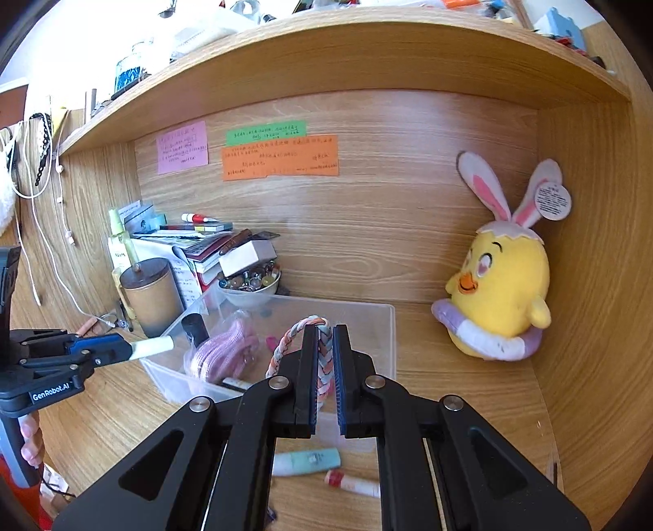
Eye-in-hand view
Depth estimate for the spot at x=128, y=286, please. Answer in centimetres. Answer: 29.3
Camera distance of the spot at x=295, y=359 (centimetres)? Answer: 9.3
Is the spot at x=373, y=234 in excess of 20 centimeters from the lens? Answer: Yes.
